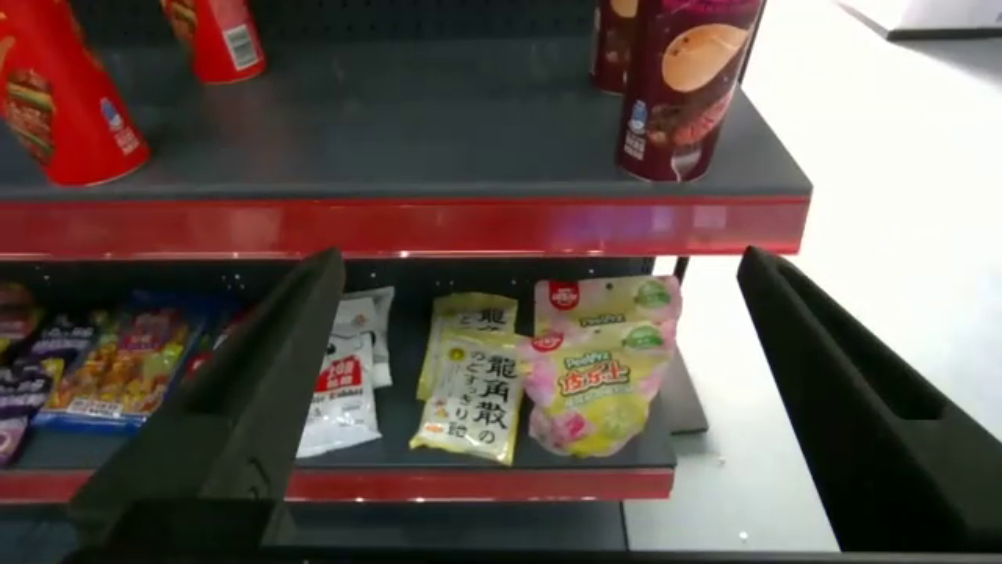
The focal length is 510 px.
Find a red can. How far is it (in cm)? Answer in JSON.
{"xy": [210, 22], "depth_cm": 44.0}
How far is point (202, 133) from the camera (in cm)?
40.6
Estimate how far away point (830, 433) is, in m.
0.089
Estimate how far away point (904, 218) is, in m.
1.976
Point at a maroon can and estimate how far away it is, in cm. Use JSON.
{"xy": [694, 32], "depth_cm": 27.7}
